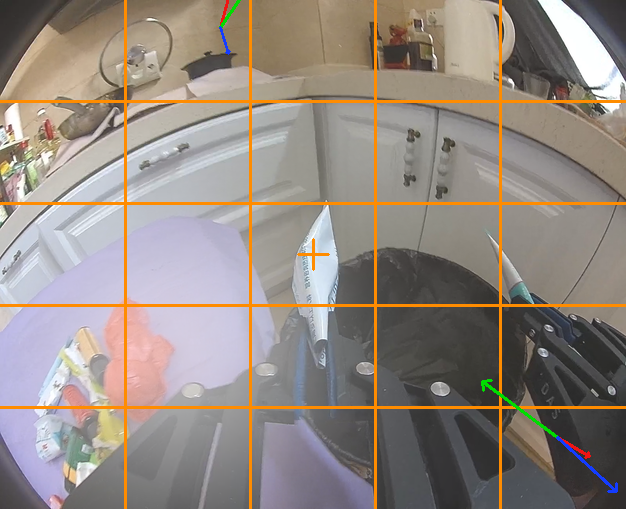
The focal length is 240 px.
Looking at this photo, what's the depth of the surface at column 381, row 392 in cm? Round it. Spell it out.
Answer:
Six centimetres.
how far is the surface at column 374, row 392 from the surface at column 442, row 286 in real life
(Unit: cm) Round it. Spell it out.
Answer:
Twenty-eight centimetres.
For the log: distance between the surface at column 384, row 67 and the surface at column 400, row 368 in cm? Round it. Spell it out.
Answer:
Ninety-one centimetres.
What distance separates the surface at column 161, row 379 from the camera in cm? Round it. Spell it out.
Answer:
Twelve centimetres.
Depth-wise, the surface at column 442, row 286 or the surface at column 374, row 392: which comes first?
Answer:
The surface at column 374, row 392.
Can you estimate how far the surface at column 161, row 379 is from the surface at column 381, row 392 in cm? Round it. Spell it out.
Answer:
Fourteen centimetres.
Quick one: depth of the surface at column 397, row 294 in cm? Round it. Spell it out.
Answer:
Thirty-three centimetres.
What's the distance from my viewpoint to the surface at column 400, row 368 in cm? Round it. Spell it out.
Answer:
Thirty-one centimetres.
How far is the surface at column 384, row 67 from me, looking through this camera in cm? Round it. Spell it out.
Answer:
Sixty-two centimetres.
